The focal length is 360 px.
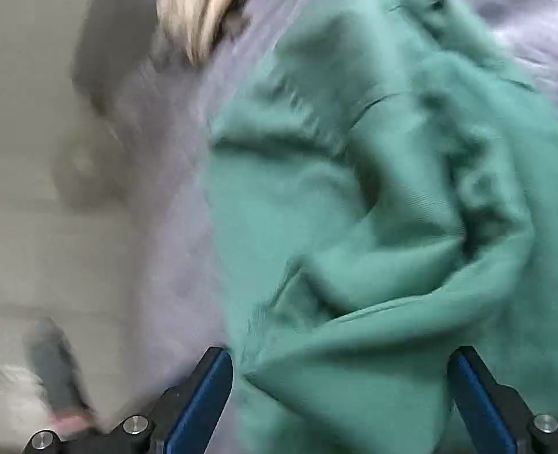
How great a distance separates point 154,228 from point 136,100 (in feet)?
2.730

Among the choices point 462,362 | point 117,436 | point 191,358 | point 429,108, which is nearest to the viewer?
point 117,436

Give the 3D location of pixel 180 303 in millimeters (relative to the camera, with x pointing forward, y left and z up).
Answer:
(497, 146, -108)

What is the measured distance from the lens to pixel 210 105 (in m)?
0.541

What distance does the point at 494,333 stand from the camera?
0.373 ft

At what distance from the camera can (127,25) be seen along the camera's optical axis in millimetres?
1242

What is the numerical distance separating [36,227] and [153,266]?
4.825ft

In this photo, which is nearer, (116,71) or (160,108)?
(160,108)

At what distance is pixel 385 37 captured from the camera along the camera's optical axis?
6.83 inches

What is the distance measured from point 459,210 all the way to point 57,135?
2.148 meters

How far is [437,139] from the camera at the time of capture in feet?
0.486

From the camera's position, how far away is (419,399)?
109mm

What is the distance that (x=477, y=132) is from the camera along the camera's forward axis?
13.1cm

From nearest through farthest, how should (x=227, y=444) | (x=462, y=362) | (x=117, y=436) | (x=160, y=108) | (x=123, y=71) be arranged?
(x=117, y=436) → (x=462, y=362) → (x=227, y=444) → (x=160, y=108) → (x=123, y=71)

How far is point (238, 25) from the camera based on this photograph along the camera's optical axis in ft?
1.685

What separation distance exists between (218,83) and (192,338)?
14.91 inches

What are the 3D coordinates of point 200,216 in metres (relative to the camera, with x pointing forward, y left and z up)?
(0.486, 0.110, 0.015)

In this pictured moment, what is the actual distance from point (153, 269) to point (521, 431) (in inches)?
27.58

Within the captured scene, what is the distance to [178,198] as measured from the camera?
1.976 ft

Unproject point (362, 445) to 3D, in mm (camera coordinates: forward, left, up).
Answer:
(107, -27, -78)

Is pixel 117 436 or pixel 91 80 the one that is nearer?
pixel 117 436

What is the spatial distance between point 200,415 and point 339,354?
0.050 meters

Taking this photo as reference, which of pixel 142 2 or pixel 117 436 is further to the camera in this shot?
pixel 142 2
